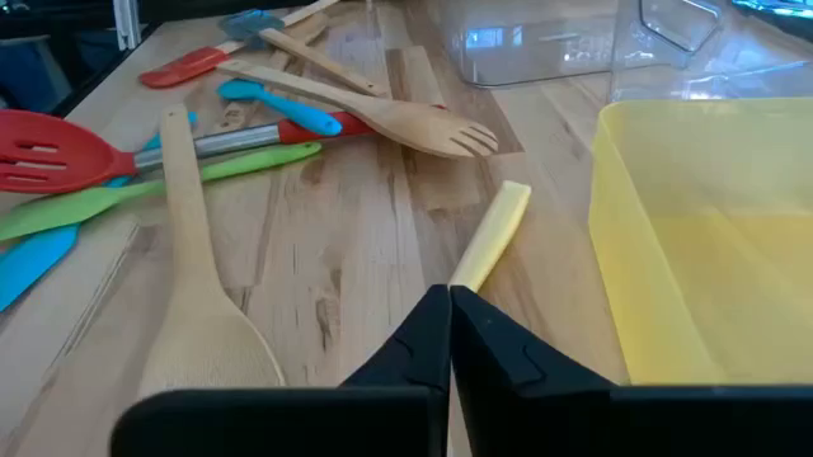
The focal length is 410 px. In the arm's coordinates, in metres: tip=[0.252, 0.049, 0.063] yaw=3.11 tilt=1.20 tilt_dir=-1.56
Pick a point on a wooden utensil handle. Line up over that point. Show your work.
Wooden utensil handle: pixel (193, 254)
Spot straight below the gripper: (463, 428)
Offset right in the picture ≈ -0.147 m
Offset up in the picture ≈ 0.098 m
Picture right, in the arm's axes = (cos(yaw), sin(yaw)) = (cos(3.11), sin(3.11)) = (-1.000, 0.032)
Picture up, in the arm's axes = (-sin(yaw), cos(yaw)) = (-0.032, -1.000)
Move = offset right × picture right + offset up × picture up = -0.147 × (-1.000, 0.032) + 0.098 × (-0.032, -1.000) = (0.144, -0.103) m
New position = tip + move = (0.252, 0.049) + (0.144, -0.103) = (0.396, -0.054) m
Distance to move = √(0.144² + (-0.103)²) = 0.177 m
Already lined up (within 0.02 m)? 0.177 ≥ 0.02, so no
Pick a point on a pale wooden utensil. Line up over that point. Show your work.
Pale wooden utensil: pixel (422, 126)
Spot straight below the gripper: (463, 428)
Offset right in the picture ≈ -0.010 m
Offset up in the picture ≈ 0.184 m
Picture right, in the arm's axes = (cos(yaw), sin(yaw)) = (cos(3.11), sin(3.11)) = (-1.000, 0.032)
Picture up, in the arm's axes = (-sin(yaw), cos(yaw)) = (-0.032, -1.000)
Move = offset right × picture right + offset up × picture up = -0.010 × (-1.000, 0.032) + 0.184 × (-0.032, -1.000) = (0.004, -0.184) m
New position = tip + move = (0.252, 0.049) + (0.004, -0.184) = (0.256, -0.135) m
Distance to move = √(0.004² + (-0.184)²) = 0.184 m
Already lined up (within 0.02 m)? 0.184 ≥ 0.02, so no
